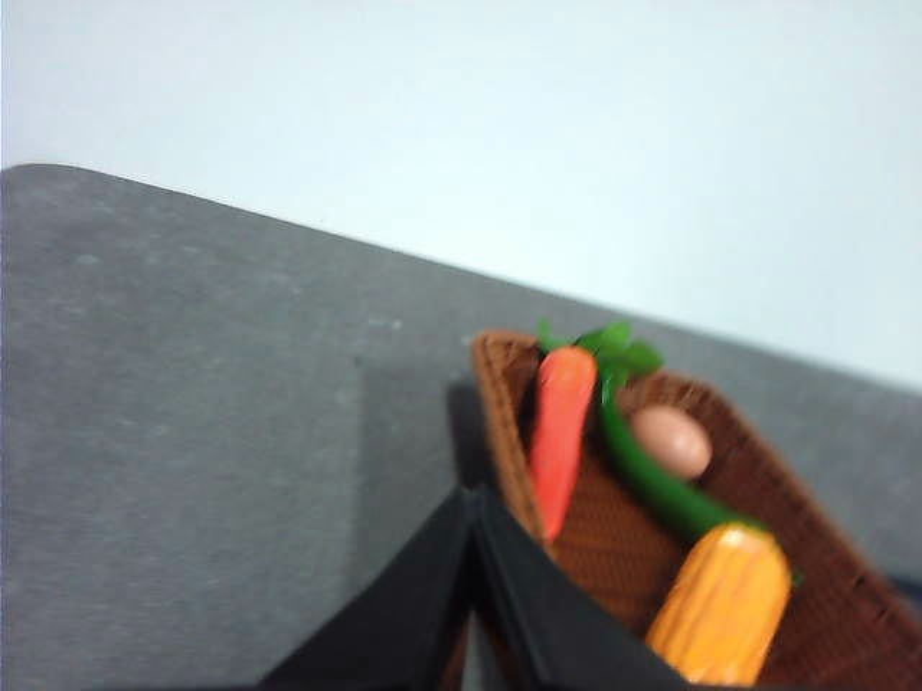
1. fingertips—the orange-yellow corn distance (centimetres)? Just the number.
21.1
2. my fingertips and the green vegetable, less than 16 cm apart?
no
3. right shift needed to reach the red-orange carrot?
yes
4. sideways move needed to align with the pinkish egg (centimetres)? Just the number. Count left as positive.
-13.3
